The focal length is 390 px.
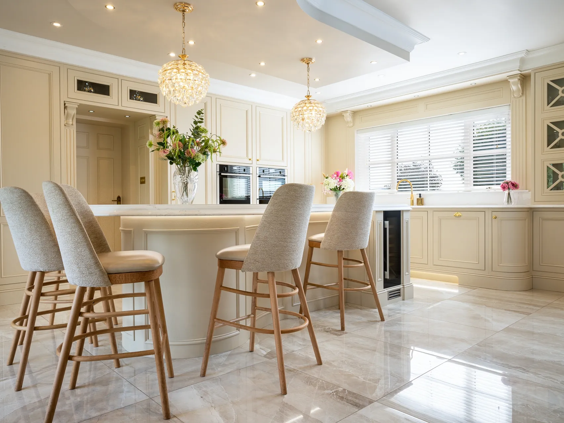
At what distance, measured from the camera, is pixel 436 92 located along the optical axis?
5225mm

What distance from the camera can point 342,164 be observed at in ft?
21.2

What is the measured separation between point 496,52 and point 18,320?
493 centimetres

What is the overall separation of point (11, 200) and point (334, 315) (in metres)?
2.35

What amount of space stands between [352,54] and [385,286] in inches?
88.7

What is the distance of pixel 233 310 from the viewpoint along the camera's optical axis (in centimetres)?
243

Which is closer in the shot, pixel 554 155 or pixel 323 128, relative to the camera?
pixel 554 155

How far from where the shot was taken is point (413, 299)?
3755 millimetres

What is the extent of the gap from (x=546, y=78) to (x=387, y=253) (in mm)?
2743

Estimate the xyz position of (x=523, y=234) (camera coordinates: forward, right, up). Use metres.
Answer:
(4.17, 2.60, -0.25)

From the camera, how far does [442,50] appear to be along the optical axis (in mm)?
4217

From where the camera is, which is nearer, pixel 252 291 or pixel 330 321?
pixel 252 291

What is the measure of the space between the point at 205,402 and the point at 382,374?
904 mm

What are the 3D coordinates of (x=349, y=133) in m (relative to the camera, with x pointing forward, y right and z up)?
(6.35, 1.10, 1.27)

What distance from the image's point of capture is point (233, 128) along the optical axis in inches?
214

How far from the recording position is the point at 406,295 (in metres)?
3.71

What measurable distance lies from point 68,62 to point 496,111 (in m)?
4.96

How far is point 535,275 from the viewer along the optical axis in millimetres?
4265

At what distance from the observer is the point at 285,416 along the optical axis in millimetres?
1617

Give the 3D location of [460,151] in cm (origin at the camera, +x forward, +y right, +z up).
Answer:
(520, 239, 80)

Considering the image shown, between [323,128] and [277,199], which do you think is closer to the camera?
[277,199]

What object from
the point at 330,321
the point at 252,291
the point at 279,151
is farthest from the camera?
the point at 279,151

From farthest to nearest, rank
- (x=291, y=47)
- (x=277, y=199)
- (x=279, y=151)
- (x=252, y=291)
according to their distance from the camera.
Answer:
1. (x=279, y=151)
2. (x=291, y=47)
3. (x=252, y=291)
4. (x=277, y=199)
